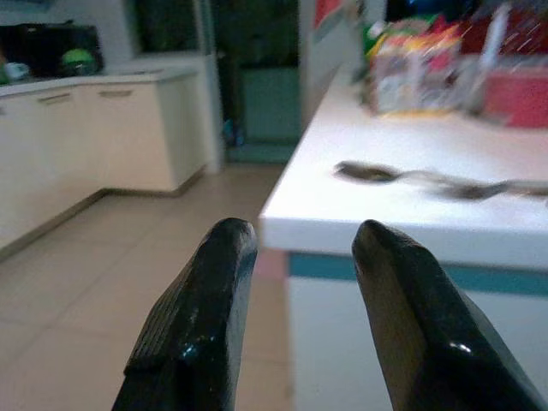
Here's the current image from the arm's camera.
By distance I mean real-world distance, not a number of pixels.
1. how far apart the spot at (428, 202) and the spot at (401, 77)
Approx. 389 mm.
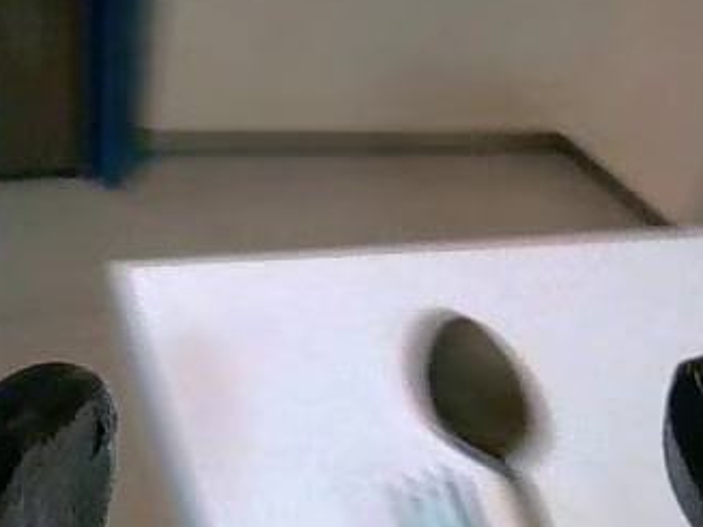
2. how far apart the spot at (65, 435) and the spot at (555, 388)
Approx. 239 mm.
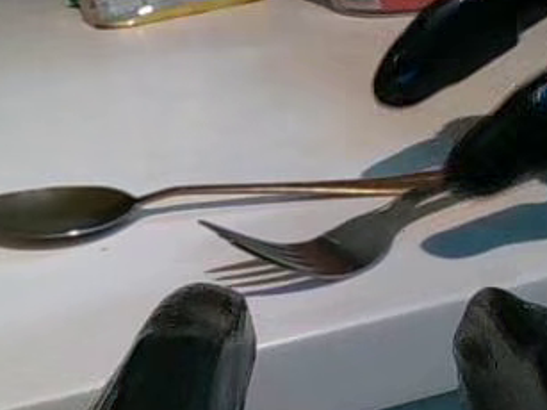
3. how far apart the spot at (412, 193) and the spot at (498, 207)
Approx. 31 mm.
